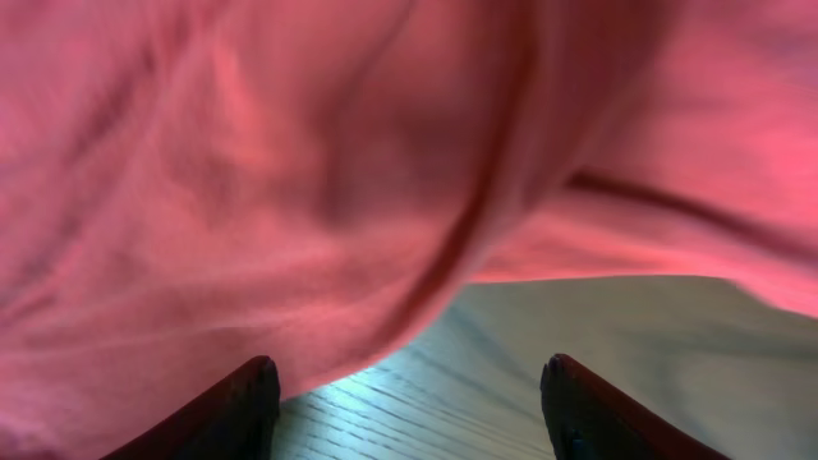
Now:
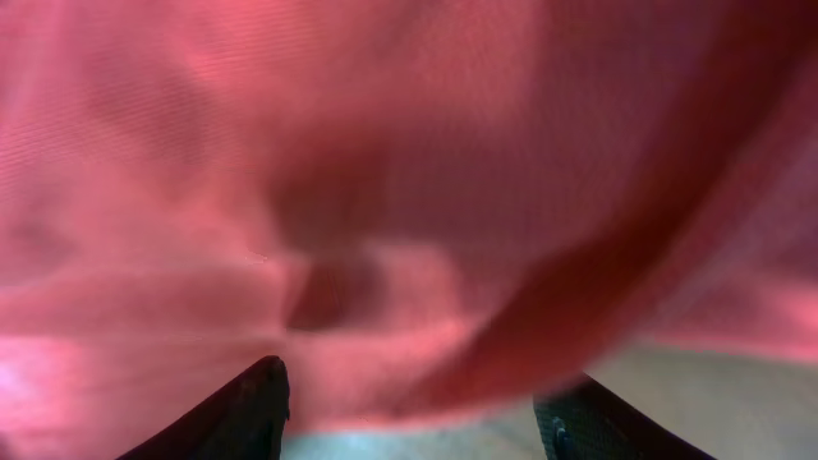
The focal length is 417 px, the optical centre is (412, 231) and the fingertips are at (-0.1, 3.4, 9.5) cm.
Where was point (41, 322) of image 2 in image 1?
[109, 332]
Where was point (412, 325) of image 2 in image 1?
[364, 296]
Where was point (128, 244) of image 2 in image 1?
[181, 261]
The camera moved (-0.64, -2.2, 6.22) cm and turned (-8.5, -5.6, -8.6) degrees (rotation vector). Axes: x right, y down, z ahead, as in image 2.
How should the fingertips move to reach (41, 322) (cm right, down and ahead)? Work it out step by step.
Match in image 1: (109, 332)
Lens distortion: small
Corrected for the turn = (109, 332) rotated by (8.5, 5.6, 8.6) degrees = (165, 225)
Shift in x = 165 − 41 = 124 px
Pixels from centre = 165 − 412 = -247 px
Depth = (focal length × move right − pixels from centre × move ahead) ÷ shift = (417 × (-0.64) − (-247) × 6.22) ÷ 124 = (-266.88 − (-1536.34)) ÷ 124 = 1269.46 ÷ 124 = 10.2 cm
Right of the camera = (x − centre x) × depth ÷ focal length = (41 − 412) × 10.2 ÷ 417 = -9.1 cm
Down from the camera = (y − centre y) × depth ÷ focal length = (322 − 231) × 10.2 ÷ 417 = 2.2 cm
From the fingertips = (right, down, depth) − fingertips = (-9.1, 2.2, 10.2) − (-0.1, 3.4, 9.5) = (-9.0, -1.2, 0.7) cm
Would the fingertips close on that exact spot? no
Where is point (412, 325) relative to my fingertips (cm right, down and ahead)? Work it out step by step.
Match in image 1: (364, 296)
Lens distortion: small
Corrected for the turn = (364, 296) rotated by (8.5, 5.6, 8.6) degrees = (401, 229)
Shift in y = 229 − 325 = -96 px
Pixels from centre = 229 − 231 = -2 px
Depth = (focal length × move down − pixels from centre × move ahead) ÷ shift = (417 × (-2.2) − (-2) × 6.22) ÷ (-96) = (-917.4 − (-12.44)) ÷ (-96) = -904.96 ÷ (-96) = 9.4 cm
Right of the camera = (x − centre x) × depth ÷ focal length = (412 − 412) × 9.4 ÷ 417 = 0.0 cm
Down from the camera = (y − centre y) × depth ÷ focal length = (325 − 231) × 9.4 ÷ 417 = 2.1 cm
From the fingertips = (right, down, depth) − fingertips = (0.0, 2.1, 9.4) − (-0.1, 3.4, 9.5) = (0.1, -1.3, -0.1) cm
Would the fingertips close on that exact spot? maybe
